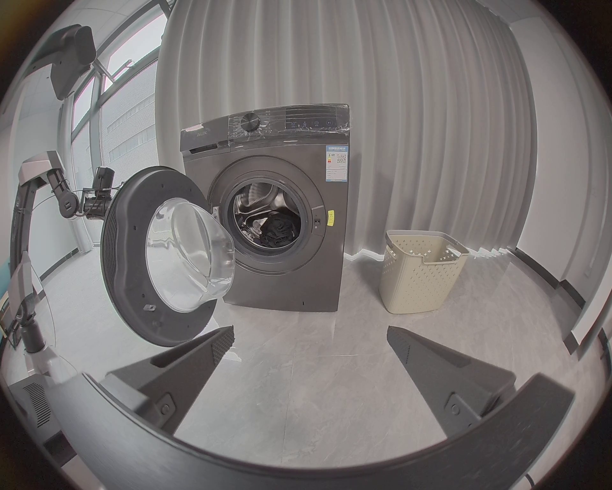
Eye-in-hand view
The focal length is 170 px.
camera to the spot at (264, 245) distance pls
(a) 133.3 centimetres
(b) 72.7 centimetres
b
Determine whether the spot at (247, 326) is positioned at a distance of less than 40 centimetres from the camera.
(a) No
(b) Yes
a
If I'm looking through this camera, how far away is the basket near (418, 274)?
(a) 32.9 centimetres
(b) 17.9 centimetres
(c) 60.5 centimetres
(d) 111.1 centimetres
c
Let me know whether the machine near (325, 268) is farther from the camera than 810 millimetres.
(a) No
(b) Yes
a
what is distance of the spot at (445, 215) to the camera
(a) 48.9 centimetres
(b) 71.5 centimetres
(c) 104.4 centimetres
c
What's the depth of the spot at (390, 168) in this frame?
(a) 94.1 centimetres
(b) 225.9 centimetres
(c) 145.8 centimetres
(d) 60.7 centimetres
a
